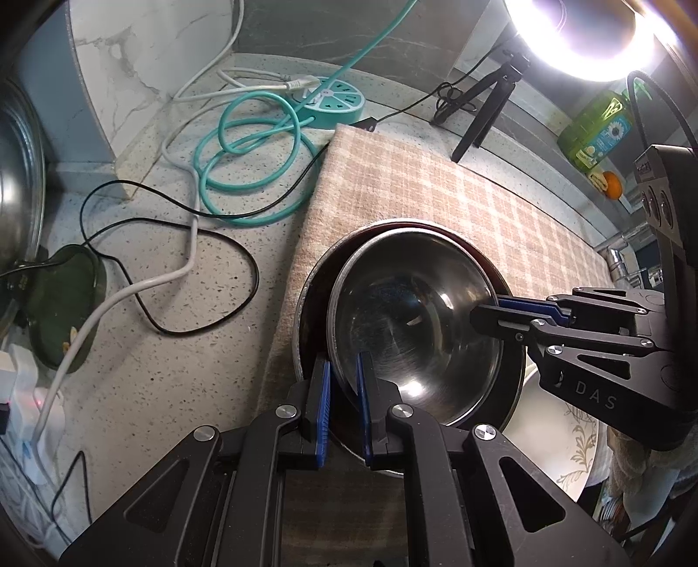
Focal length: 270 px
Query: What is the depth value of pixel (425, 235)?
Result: 151 mm
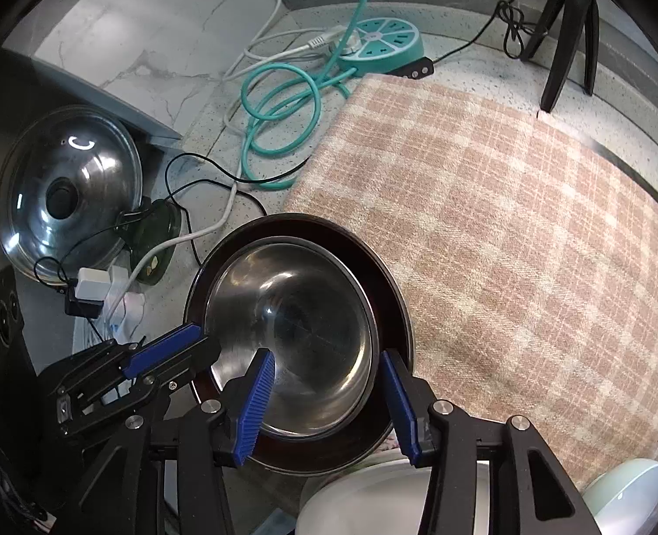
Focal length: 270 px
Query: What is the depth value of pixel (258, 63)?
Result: 231 mm
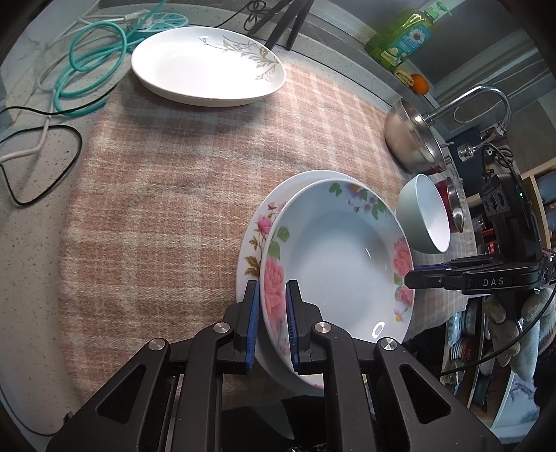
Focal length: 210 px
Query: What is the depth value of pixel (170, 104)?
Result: 162 mm
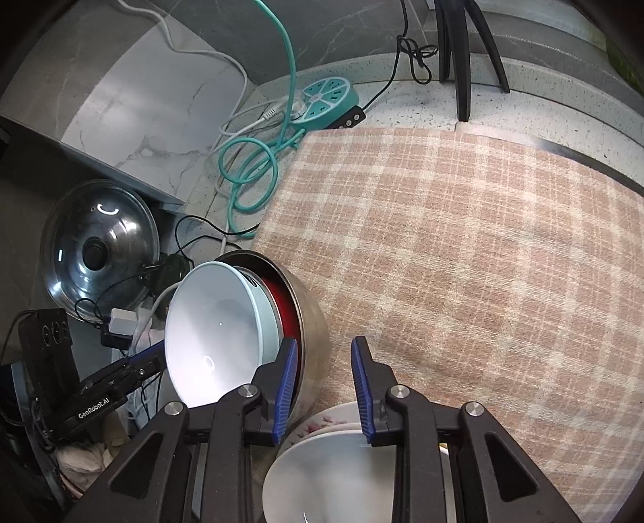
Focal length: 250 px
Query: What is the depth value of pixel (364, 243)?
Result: 205 mm
